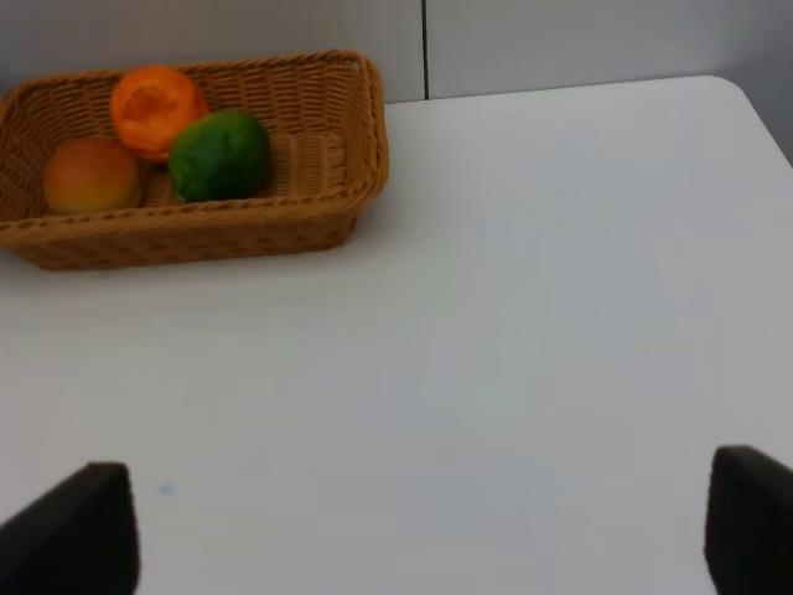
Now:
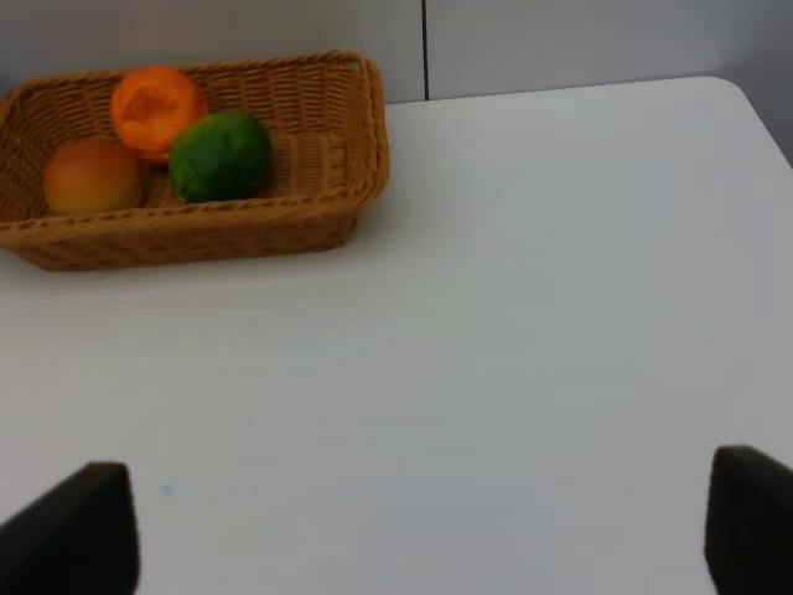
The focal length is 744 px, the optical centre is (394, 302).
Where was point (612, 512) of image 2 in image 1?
[613, 512]
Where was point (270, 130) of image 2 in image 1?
[270, 130]
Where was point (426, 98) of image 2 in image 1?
[427, 97]
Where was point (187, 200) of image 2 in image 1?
[187, 199]
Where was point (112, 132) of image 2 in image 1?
[111, 131]
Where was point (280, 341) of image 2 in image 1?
[280, 341]
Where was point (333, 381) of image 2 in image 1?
[333, 380]
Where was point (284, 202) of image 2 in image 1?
[283, 202]
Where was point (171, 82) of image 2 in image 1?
[171, 81]
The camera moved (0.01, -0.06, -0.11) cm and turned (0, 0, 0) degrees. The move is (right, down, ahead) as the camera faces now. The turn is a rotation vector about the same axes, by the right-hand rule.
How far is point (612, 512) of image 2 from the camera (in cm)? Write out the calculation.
In image 1: (613, 512)
Lens distortion: small
With the camera's turn undone = (613, 512) rotated by (0, 0, 0) degrees = (613, 512)
Shift in x = 613 - 612 = 1 px, too small to triangulate
Estimated depth ≈ 39.6 cm
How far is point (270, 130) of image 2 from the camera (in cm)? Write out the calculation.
In image 1: (270, 130)
Lens distortion: small
With the camera's turn undone = (270, 130) rotated by (0, 0, 0) degrees = (270, 130)
Shift in x = 270 - 270 = 0 px, too small to triangulate
Estimated depth ≈ 64.1 cm
